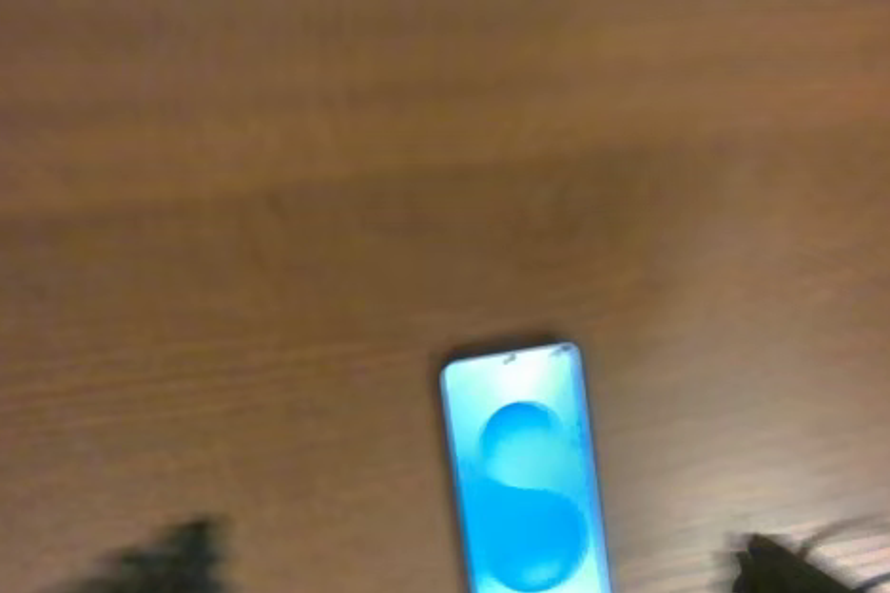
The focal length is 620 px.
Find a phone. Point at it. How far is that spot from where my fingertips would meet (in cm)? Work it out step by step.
Where the fingertips would meet: at (482, 562), depth ≈ 9.5 cm
Phone: at (514, 396), depth ≈ 32.0 cm
Forward = object depth - fingertip depth = 32.0 - 9.5 = 22.5 cm
Right of the fingertips ≈ 1.4 cm
Down from the fingertips ≈ -0.7 cm
Straight-line distance = √(forward² + right² + down²) = √(22.5² + 1.4² + (-0.7)²) = 22.6 cm
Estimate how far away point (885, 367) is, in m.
0.381
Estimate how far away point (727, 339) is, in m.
0.356
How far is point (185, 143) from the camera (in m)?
0.292
